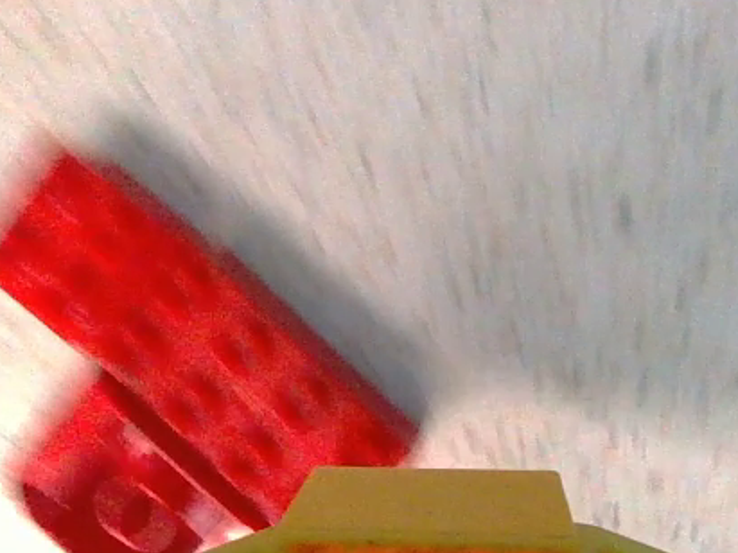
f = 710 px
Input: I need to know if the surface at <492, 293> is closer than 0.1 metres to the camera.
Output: No
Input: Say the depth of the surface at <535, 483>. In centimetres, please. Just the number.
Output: 8.4
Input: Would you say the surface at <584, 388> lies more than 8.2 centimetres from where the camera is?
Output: Yes
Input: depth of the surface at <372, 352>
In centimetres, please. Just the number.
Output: 15.4
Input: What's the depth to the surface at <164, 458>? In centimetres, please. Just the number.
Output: 13.9
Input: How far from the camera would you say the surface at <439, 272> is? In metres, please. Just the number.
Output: 0.151
